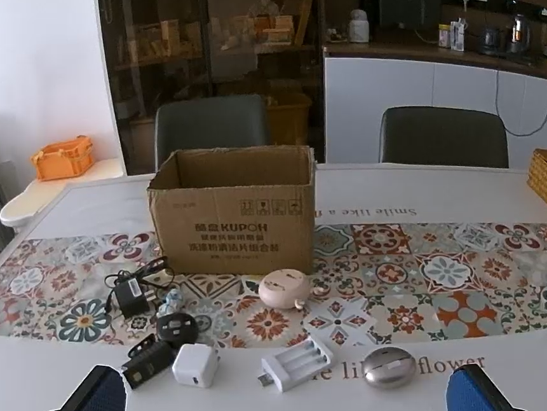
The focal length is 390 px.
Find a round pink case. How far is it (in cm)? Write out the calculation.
Location: (284, 289)
Edges: (258, 289), (310, 289)
Size in the image = 310 − 258 = 52 px
Real size ≈ 7.0 cm
Distance from the camera = focal length × real size ÷ size in the image = 390 × 7.0 ÷ 52 = 52.5 cm
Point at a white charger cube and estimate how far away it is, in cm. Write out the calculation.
Location: (195, 366)
Edges: (188, 386), (202, 343)
Size in the image = √((202 − 188)² + (386 − 343)²) = 45 px
Real size ≈ 5.3 cm
Distance from the camera = focal length × real size ÷ size in the image = 390 × 5.3 ÷ 45 = 45.9 cm
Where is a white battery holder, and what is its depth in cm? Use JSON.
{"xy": [295, 362], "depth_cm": 44.9}
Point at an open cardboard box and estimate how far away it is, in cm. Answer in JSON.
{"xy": [235, 216], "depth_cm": 53.2}
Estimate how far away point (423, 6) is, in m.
1.34
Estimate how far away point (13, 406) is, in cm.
39.1
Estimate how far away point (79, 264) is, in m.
0.65
